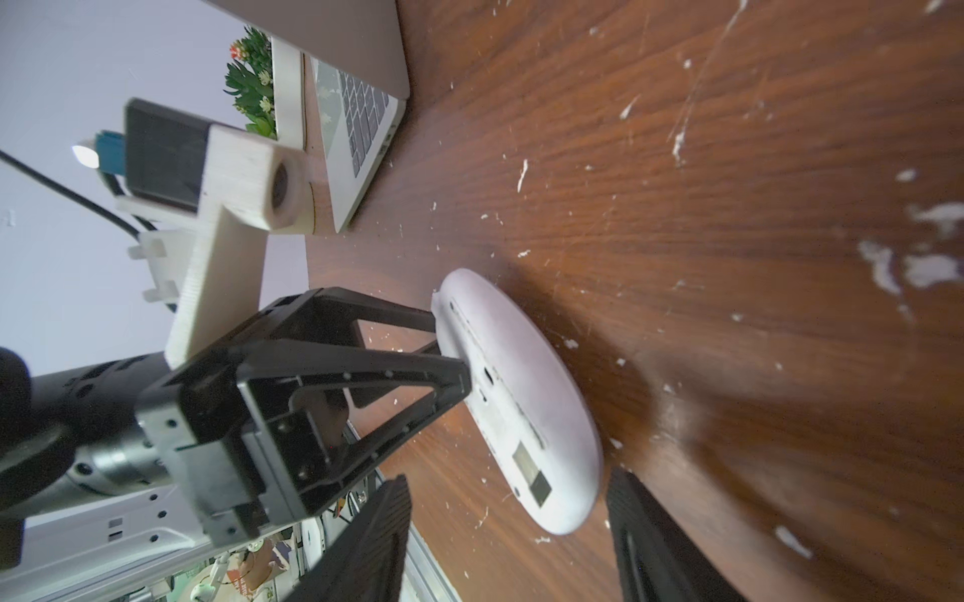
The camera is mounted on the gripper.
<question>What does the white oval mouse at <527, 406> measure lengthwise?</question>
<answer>close to 0.104 m</answer>
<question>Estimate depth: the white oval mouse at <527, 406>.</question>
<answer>0.118 m or so.</answer>
